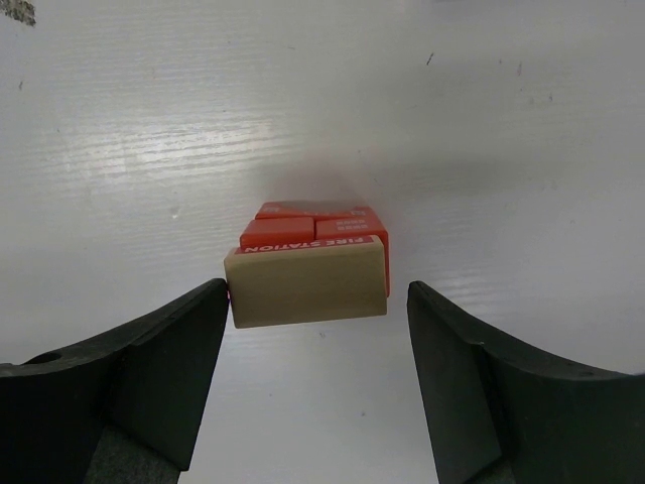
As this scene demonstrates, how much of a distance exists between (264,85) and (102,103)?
0.082 metres

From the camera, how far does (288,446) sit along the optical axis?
25.5cm

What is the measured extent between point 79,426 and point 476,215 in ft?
0.662

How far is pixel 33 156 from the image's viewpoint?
0.666 feet

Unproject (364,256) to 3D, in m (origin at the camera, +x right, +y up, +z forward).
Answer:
(0.012, -0.006, 0.142)

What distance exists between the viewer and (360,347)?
238 millimetres

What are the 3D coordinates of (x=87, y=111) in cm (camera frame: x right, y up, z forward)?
(-12.4, 6.5, 19.8)

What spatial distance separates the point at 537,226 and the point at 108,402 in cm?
22.0

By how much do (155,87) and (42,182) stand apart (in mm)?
80

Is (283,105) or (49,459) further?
(283,105)

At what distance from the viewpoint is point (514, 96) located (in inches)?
7.99

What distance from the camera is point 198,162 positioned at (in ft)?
0.678

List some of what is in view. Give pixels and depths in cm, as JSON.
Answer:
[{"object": "pale tan block", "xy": [307, 282], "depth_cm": 14.5}, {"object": "wood block tower", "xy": [321, 228], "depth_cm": 16.6}]

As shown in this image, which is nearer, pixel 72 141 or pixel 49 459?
pixel 49 459

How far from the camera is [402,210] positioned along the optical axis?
0.217 meters

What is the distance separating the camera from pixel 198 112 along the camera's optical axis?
0.656ft

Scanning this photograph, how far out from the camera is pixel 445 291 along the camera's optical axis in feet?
0.756

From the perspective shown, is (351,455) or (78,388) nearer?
(78,388)
